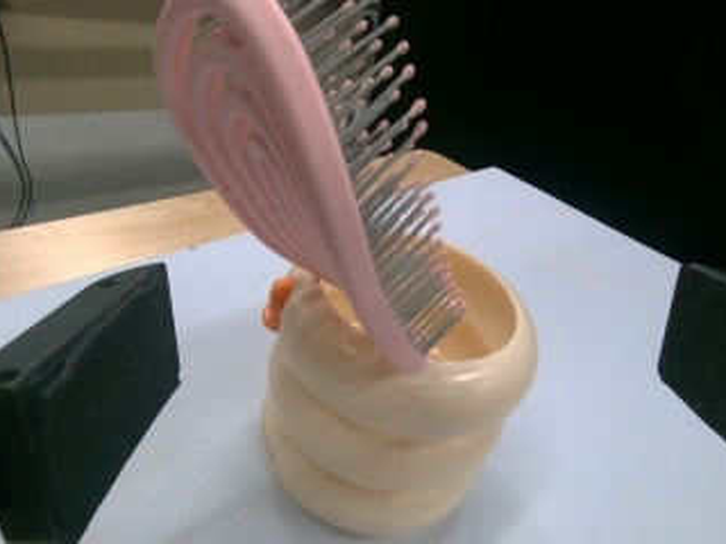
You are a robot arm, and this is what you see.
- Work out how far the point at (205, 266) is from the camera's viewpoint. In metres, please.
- 0.336 metres
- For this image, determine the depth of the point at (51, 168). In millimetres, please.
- 1661 millimetres
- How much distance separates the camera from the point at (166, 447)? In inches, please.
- 8.8 inches
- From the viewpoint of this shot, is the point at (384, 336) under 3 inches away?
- No
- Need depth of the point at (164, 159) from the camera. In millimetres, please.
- 1865 millimetres
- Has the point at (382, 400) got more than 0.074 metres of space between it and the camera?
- Yes
